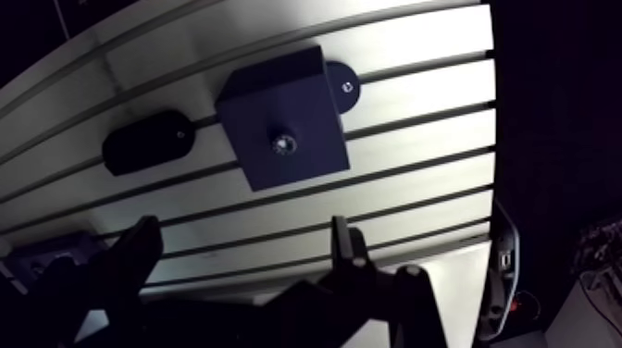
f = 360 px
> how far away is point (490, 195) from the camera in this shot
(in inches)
14.1 in
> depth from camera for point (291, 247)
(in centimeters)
40.1 cm
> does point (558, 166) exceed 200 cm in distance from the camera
nope
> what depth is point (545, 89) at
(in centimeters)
123.4 cm
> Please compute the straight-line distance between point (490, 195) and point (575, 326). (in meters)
2.594 m
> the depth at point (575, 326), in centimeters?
192.0 cm
